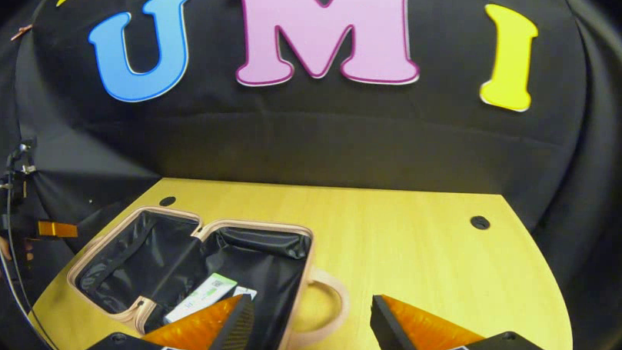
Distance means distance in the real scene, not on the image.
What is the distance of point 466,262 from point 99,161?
1.03 m

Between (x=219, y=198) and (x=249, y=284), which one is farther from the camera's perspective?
(x=219, y=198)

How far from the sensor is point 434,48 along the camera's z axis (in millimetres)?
383

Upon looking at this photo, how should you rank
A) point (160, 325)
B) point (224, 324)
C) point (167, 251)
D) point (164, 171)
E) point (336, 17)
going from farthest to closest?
point (164, 171), point (167, 251), point (336, 17), point (160, 325), point (224, 324)

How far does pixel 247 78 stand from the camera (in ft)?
1.47

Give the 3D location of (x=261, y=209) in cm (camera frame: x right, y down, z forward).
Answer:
(-12.2, 9.7, 59.6)

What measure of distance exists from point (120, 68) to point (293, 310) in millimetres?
662

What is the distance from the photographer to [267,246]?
17.66 inches

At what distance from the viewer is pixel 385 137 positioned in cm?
52.8

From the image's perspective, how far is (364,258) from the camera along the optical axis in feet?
1.46

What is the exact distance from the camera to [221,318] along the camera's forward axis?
0.338ft

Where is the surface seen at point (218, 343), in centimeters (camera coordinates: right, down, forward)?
(-4.0, 8.1, 7.6)

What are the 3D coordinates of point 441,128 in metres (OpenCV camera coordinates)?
(0.294, -0.125, 0.492)

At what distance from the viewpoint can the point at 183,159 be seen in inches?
24.51

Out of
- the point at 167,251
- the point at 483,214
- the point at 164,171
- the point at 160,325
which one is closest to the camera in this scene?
the point at 160,325

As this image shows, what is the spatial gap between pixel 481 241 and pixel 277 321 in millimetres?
465

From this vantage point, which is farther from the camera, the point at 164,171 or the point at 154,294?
the point at 164,171

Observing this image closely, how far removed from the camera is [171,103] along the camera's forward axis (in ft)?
1.60

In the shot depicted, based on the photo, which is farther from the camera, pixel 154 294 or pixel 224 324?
pixel 154 294

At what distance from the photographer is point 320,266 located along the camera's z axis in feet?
1.43

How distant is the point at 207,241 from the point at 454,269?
492 millimetres

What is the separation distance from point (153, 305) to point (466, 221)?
2.229ft

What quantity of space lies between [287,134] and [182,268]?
0.39m
